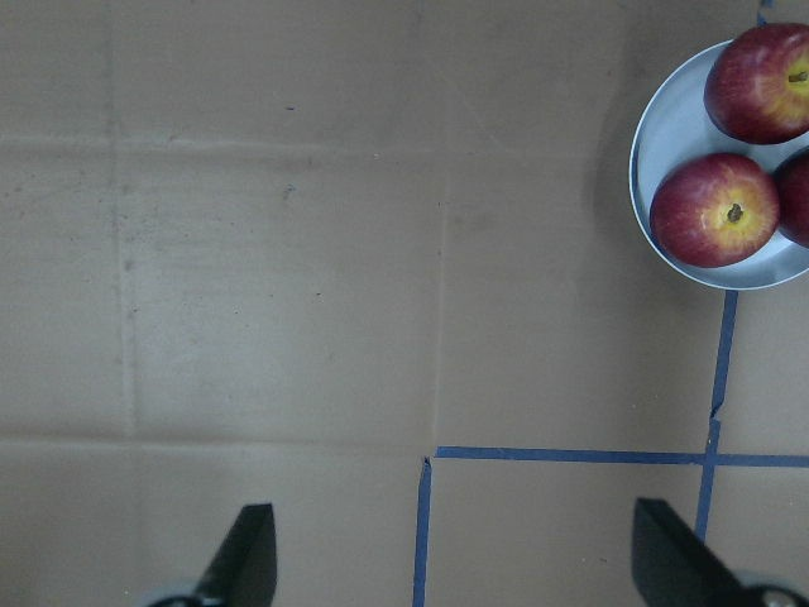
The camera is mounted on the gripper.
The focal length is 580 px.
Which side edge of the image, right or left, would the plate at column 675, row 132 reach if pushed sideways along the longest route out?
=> left
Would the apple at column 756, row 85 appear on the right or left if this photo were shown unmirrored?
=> right
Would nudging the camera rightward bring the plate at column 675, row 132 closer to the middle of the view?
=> yes
